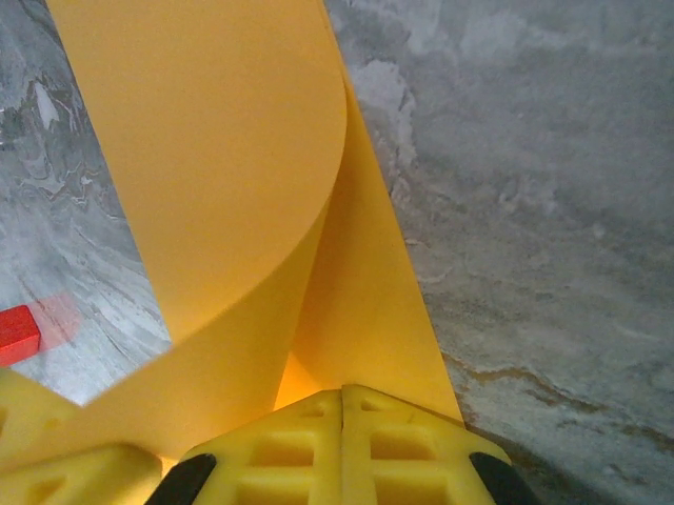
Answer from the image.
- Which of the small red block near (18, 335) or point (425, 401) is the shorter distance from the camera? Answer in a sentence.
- Of the small red block near (18, 335) and point (425, 401), nearest the camera position is point (425, 401).
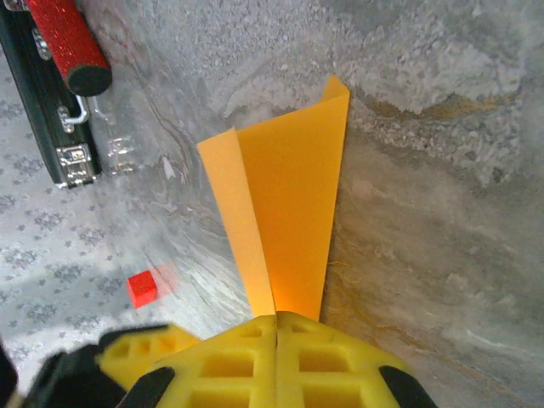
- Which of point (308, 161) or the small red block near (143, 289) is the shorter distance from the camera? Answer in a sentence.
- Of point (308, 161) and the small red block near (143, 289), nearest the camera position is point (308, 161).
